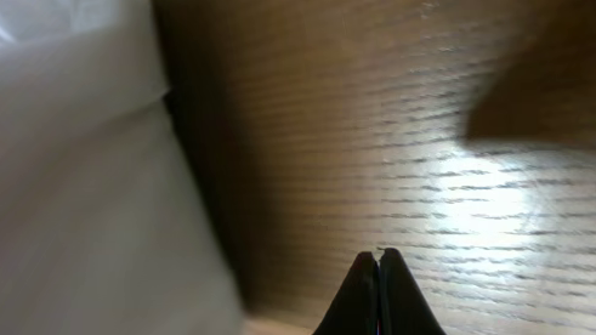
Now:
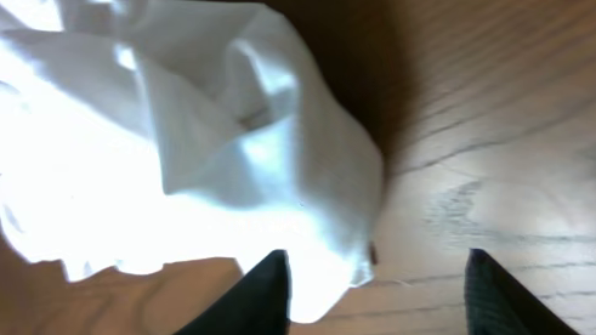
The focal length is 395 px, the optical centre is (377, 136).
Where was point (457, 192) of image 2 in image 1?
out of view
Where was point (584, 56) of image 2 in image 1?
out of view
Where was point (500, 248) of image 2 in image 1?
out of view
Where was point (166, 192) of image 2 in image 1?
out of view
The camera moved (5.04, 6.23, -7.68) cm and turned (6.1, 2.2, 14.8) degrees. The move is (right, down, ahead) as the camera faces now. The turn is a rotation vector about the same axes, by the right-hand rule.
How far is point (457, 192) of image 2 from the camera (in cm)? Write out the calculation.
Same point in image 1: out of view, so can't triangulate
Depth ≈ 20.1 cm
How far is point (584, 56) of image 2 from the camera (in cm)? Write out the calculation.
Same point in image 1: out of view, so can't triangulate
Depth ≈ 15.9 cm
